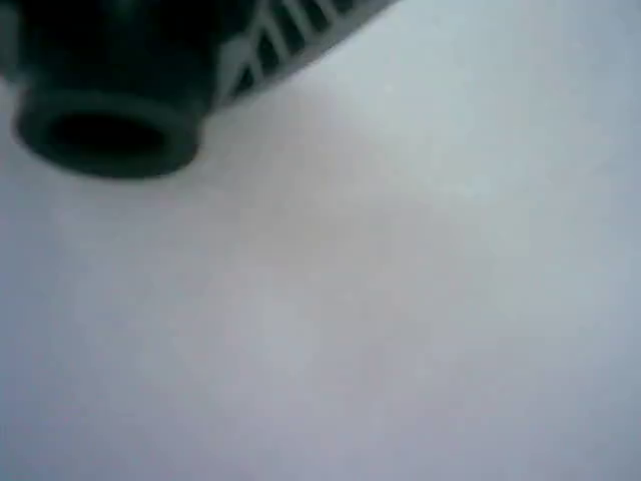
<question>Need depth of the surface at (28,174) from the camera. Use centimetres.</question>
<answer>12.8</answer>
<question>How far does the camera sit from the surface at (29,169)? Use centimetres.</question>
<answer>12.8</answer>
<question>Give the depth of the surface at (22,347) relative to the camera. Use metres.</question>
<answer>0.143</answer>
